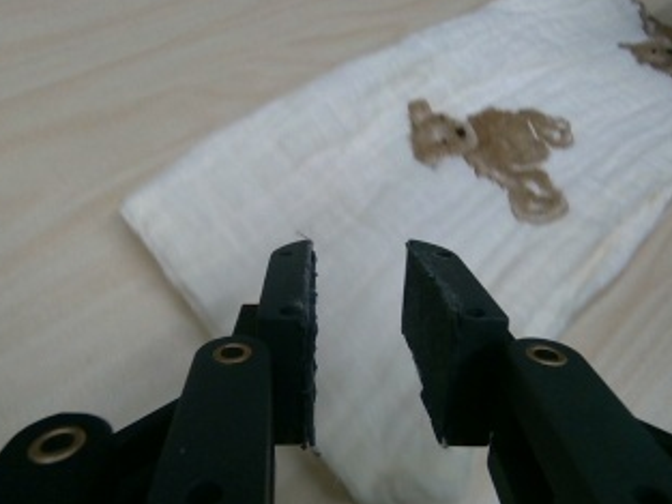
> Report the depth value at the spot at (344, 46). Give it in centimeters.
23.5
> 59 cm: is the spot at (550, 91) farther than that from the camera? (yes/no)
no
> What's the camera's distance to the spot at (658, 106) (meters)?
0.246
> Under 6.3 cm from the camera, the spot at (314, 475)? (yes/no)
no
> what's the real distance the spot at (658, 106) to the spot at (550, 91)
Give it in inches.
2.3
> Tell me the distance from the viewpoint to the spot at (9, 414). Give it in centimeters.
12.8
